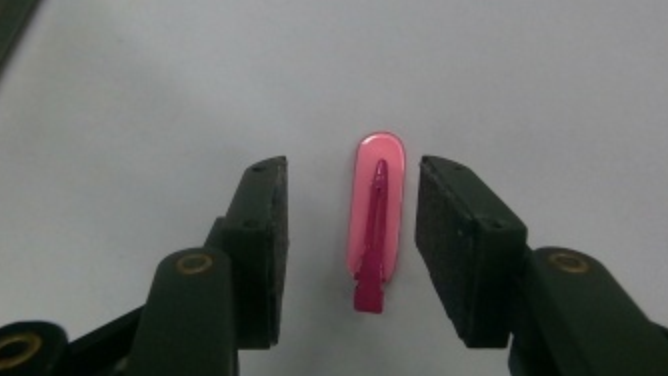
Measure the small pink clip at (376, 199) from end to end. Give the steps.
Actual size ~ 5.4 cm
Edges: (368, 310), (381, 133)
Size in the image = sqrt((381 - 368)**2 + (310 - 133)**2) = 177 px
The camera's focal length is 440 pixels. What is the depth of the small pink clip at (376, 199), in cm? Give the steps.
Depth = focal length * actual size / size in the image = 440 * 5.4 / 177 = 13.4 cm
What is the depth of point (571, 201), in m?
0.133
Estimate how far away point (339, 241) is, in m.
0.137
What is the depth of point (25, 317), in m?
0.144
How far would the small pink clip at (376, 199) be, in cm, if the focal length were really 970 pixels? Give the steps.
Depth = focal length * actual size / size in the image = 970 * 5.4 / 177 = 29.6 cm
